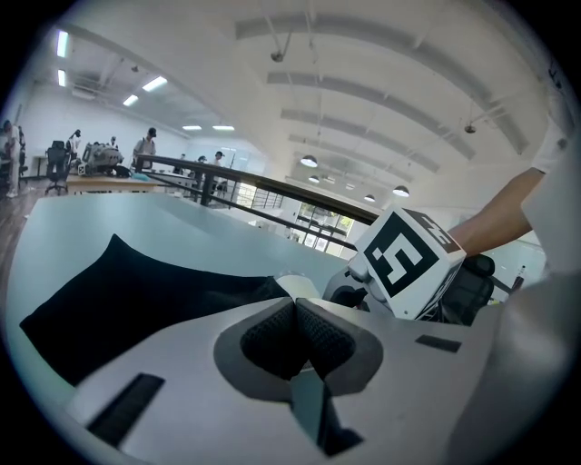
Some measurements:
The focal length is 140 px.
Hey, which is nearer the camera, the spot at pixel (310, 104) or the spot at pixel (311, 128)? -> spot at pixel (310, 104)
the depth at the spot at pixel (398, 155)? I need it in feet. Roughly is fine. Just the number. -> 12
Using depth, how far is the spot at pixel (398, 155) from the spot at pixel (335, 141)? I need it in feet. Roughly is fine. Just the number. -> 8
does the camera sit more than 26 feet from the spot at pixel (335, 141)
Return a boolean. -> False
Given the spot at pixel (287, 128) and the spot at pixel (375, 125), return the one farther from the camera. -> spot at pixel (287, 128)
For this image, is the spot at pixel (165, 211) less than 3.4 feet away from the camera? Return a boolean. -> True
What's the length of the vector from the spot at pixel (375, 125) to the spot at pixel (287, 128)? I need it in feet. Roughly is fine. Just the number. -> 10
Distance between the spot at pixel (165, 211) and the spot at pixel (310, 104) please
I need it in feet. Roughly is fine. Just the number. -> 15
